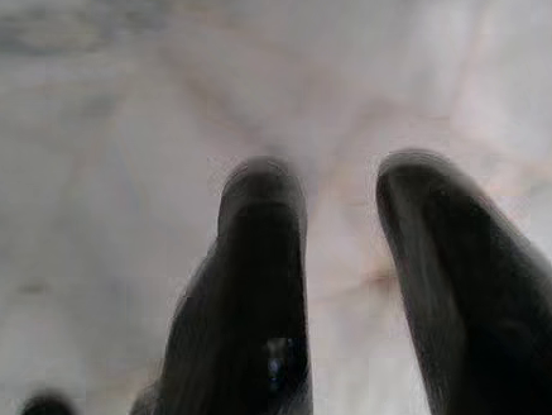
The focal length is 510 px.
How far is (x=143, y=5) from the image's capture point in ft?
2.41

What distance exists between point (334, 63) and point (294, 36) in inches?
2.86

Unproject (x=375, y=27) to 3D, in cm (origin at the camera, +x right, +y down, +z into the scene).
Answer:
(14.4, -26.0, 71.7)

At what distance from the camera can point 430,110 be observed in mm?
680

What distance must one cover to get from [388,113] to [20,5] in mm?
580

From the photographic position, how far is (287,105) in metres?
0.70

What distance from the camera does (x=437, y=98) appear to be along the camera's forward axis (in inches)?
26.91

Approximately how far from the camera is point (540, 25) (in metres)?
0.71

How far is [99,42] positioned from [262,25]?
24.0 centimetres

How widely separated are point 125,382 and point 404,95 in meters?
0.52

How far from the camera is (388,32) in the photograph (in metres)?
0.71

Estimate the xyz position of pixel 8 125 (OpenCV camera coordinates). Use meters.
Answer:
(-0.392, -0.120, 0.746)

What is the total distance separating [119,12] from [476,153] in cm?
54.9

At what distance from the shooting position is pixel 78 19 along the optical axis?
74.8 centimetres

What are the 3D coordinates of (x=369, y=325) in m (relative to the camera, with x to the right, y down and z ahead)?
(0.118, 0.148, 0.651)

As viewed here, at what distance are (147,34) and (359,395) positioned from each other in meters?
0.57

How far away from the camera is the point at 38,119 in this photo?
738 millimetres

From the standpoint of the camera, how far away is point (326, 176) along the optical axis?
669mm
